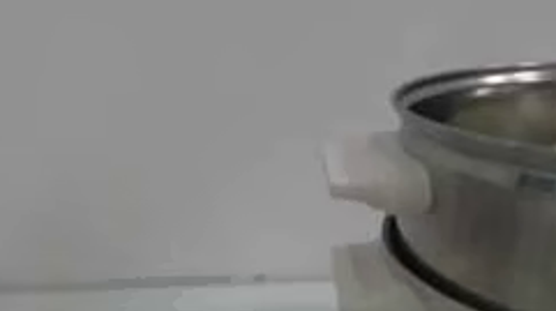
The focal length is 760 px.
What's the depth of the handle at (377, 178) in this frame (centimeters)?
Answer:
34.1 centimeters
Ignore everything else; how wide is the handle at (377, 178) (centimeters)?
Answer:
4.6 centimeters
